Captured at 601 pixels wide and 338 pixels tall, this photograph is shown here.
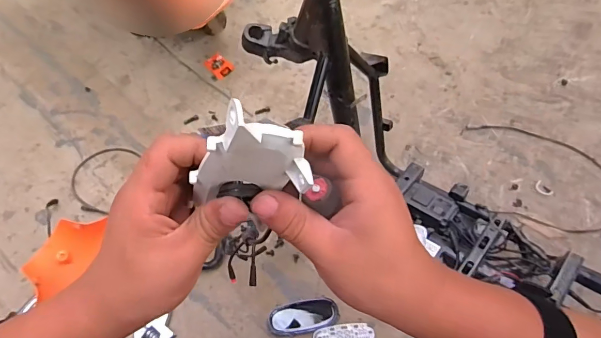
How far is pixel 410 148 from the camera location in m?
0.921

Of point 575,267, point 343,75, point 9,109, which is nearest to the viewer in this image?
point 343,75

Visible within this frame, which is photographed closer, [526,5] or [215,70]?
[215,70]

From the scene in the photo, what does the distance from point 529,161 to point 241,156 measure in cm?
89.1

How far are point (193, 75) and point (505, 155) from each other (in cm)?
76.7

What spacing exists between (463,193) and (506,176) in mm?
154

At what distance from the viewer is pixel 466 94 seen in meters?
0.991

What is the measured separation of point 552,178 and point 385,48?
48.5 cm

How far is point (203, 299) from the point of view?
0.760m

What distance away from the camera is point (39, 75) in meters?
1.018

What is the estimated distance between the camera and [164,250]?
23.0cm

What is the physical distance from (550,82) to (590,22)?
9.49 inches

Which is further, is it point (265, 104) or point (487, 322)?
point (265, 104)

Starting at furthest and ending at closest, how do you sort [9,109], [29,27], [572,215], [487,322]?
[29,27] > [9,109] > [572,215] > [487,322]

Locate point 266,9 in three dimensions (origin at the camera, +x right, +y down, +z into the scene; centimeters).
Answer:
(-9.6, -44.0, 111.3)

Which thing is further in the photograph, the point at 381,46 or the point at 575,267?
the point at 381,46

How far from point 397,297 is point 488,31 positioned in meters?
1.033

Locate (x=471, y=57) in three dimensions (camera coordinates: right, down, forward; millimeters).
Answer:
(422, -277, 1043)

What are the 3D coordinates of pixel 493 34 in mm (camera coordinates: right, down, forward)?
(490, -343, 1080)

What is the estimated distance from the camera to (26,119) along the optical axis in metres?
0.954

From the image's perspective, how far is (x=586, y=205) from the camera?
89.4 centimetres

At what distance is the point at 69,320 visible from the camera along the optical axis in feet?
0.774

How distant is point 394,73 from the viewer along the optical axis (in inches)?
40.08
